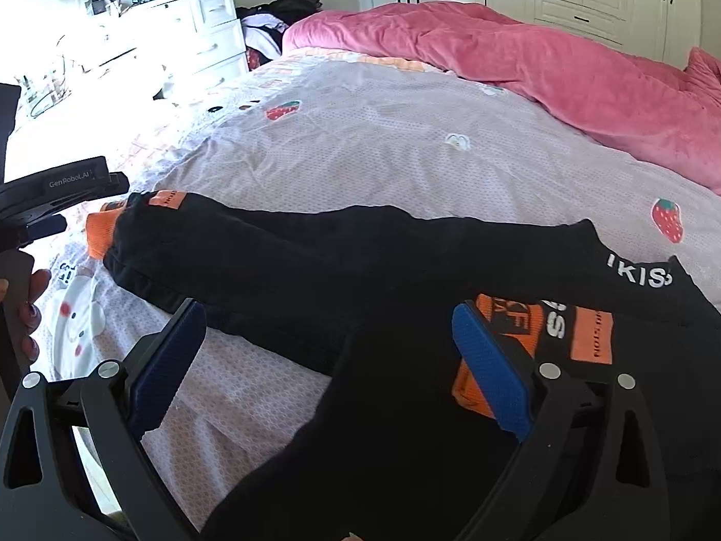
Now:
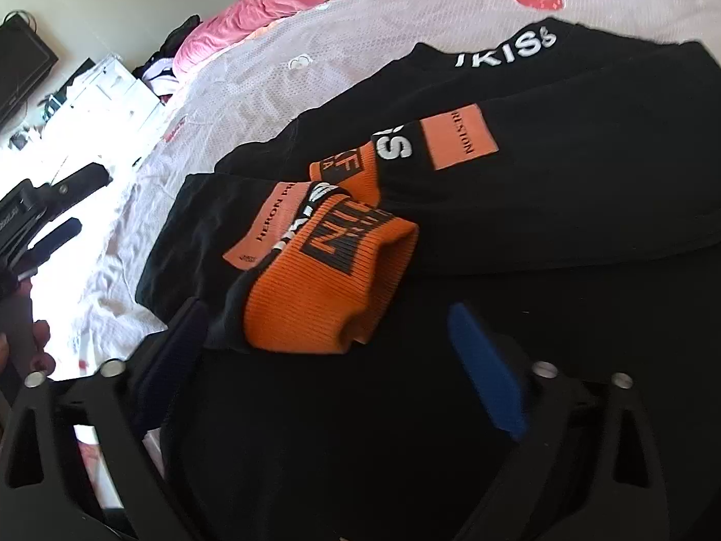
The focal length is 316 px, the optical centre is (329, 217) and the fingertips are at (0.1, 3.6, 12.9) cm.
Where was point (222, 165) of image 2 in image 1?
[363, 217]
